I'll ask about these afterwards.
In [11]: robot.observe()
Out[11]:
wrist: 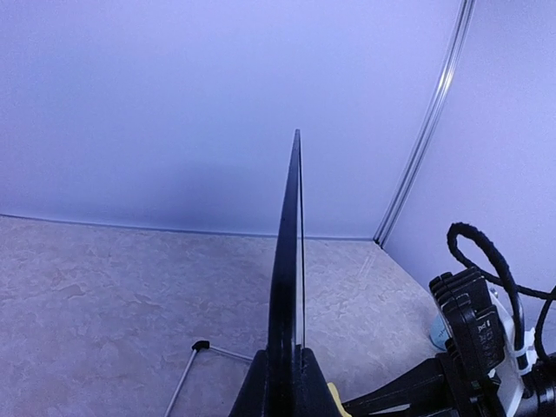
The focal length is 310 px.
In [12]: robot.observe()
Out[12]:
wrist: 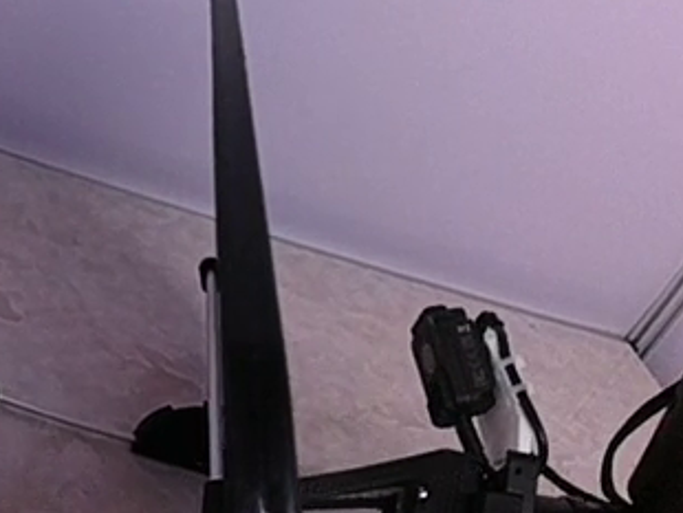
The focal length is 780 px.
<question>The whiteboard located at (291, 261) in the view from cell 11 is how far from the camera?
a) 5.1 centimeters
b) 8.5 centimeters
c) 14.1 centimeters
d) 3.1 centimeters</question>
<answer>b</answer>
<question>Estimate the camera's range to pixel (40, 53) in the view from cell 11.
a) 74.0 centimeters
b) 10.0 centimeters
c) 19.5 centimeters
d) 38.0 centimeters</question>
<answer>d</answer>
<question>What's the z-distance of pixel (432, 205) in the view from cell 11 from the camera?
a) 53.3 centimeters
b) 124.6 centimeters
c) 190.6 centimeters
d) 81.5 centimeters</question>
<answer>d</answer>
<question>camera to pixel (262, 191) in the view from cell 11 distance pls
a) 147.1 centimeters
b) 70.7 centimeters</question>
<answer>b</answer>
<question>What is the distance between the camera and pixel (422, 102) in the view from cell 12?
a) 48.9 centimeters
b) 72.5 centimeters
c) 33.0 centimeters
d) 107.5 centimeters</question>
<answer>b</answer>
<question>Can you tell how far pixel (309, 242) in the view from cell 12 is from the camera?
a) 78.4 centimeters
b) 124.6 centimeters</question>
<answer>a</answer>
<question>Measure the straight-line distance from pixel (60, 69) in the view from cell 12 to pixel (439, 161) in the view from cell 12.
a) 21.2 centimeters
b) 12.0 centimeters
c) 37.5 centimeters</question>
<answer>c</answer>
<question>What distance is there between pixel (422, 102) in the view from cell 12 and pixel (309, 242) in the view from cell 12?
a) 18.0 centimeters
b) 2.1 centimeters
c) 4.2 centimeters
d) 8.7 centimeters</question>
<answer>a</answer>
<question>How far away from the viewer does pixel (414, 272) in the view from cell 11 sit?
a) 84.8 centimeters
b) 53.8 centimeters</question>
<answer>a</answer>
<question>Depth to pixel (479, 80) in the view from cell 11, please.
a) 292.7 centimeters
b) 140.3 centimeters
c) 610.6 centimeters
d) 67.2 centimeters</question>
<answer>d</answer>
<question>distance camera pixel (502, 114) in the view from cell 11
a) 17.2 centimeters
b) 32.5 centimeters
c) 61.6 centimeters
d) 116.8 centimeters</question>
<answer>c</answer>
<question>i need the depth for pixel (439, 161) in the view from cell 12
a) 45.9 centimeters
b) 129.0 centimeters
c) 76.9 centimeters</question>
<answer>c</answer>
